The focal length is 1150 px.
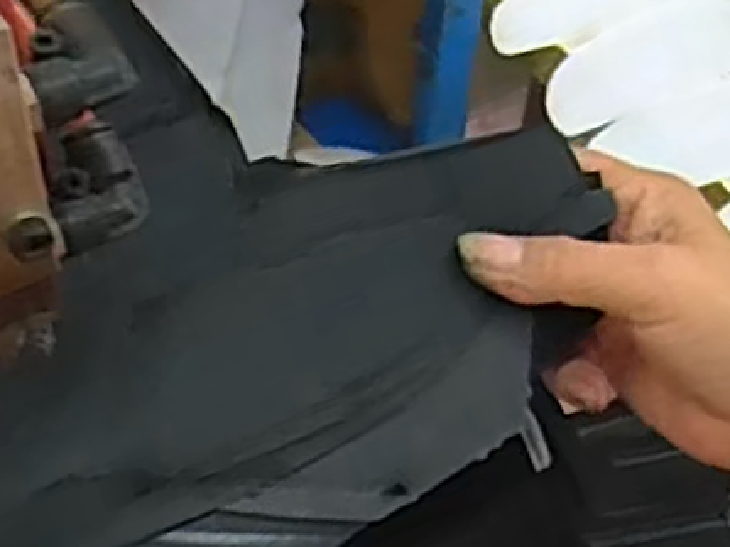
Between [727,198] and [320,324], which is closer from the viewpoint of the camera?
[320,324]

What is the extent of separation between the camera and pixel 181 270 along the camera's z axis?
348 millimetres

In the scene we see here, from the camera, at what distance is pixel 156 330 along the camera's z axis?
0.34 meters

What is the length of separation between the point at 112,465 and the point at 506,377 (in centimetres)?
11.7

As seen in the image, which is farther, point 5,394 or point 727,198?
point 727,198

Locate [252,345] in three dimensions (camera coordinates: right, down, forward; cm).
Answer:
(-3.3, 2.1, 34.7)

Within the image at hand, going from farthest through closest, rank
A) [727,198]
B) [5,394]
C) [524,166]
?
[727,198] → [524,166] → [5,394]

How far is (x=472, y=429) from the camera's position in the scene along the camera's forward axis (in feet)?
1.14

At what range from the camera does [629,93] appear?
2.193 feet

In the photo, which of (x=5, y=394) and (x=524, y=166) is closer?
(x=5, y=394)

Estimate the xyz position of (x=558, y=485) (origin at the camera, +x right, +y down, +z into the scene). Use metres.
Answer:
(0.074, 0.080, 0.438)

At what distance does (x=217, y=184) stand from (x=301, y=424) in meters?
0.08

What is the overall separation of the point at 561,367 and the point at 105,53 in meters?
0.20

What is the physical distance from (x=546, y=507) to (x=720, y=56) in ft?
1.26

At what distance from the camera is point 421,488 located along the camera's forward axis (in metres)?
0.34

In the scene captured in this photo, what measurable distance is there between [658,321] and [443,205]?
76 mm

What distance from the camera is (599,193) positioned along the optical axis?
1.186ft

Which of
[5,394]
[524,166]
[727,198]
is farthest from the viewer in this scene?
[727,198]

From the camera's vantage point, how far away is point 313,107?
777 mm

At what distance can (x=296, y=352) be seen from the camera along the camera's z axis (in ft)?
1.14

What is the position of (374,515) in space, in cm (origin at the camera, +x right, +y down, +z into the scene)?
(0.3, 7.0, 34.1)

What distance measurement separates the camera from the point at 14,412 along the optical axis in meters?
0.32

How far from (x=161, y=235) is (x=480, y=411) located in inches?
4.30
